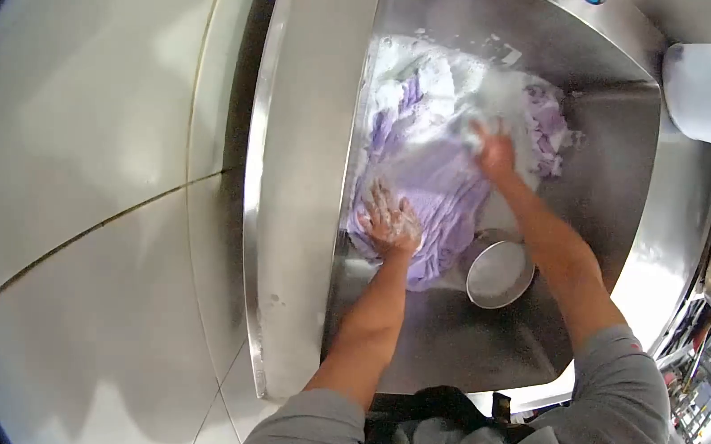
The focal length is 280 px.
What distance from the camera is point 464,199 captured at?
21.27 inches

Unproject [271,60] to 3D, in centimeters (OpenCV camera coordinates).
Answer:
(-7.3, -13.6, 19.8)

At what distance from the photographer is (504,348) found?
0.42 meters

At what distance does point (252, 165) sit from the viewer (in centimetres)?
22.7

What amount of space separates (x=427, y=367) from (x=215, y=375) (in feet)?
1.08

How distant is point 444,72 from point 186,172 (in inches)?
18.57

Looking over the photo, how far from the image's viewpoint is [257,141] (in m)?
0.22

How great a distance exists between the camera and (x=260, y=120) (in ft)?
0.71

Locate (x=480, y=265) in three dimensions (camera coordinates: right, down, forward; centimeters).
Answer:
(25.6, 9.0, 52.3)

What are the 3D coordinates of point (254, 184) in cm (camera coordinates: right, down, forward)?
(-9.0, -3.3, 23.4)

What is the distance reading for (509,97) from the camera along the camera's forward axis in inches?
17.80

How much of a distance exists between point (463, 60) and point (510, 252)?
397 mm

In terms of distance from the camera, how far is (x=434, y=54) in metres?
0.44

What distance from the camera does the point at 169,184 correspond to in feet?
0.63

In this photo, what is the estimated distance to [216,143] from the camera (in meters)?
0.25
